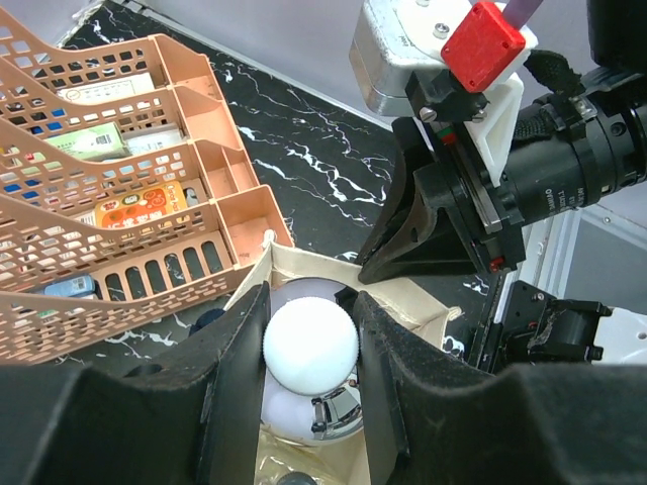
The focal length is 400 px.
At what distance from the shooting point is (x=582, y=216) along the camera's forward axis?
0.616 metres

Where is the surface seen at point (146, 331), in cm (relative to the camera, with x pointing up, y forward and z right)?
(-10.2, 46.4, -20.0)

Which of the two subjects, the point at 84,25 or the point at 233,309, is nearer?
the point at 233,309

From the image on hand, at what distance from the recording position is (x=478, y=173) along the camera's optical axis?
0.170 m

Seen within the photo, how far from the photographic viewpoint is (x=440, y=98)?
0.418ft

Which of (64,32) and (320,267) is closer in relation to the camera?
(320,267)

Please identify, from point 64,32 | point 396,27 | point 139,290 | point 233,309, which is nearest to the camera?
point 233,309

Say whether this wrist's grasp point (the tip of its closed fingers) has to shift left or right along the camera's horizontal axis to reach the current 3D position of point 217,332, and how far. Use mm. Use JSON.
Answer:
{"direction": "left", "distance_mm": 22}

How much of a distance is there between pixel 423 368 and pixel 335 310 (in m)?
0.048

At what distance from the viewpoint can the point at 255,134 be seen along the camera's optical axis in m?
0.572

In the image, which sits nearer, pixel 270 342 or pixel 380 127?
pixel 270 342

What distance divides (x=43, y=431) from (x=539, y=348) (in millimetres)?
482

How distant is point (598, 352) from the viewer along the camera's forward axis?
373 mm

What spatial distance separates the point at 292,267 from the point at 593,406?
9.83 inches

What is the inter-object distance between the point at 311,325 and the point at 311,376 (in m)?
0.015

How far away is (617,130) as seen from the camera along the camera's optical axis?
0.170 m

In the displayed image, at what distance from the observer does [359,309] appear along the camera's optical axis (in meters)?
0.126

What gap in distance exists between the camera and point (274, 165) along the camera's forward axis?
0.561m

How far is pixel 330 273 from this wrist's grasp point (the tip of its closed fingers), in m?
0.127

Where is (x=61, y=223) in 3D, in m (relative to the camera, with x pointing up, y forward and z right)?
(0.019, 0.350, -0.227)

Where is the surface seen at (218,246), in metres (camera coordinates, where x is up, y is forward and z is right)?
(-0.001, 0.504, -0.124)

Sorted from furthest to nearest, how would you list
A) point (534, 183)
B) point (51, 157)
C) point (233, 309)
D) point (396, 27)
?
1. point (51, 157)
2. point (534, 183)
3. point (396, 27)
4. point (233, 309)

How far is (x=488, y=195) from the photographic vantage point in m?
0.171

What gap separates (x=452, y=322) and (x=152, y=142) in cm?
46.6

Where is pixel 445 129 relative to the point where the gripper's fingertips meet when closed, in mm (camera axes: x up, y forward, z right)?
(71, 29, 60)

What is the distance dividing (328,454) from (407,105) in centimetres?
28.5

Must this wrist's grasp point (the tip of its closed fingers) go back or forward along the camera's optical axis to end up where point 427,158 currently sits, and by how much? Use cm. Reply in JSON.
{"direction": "forward", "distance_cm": 5.1}
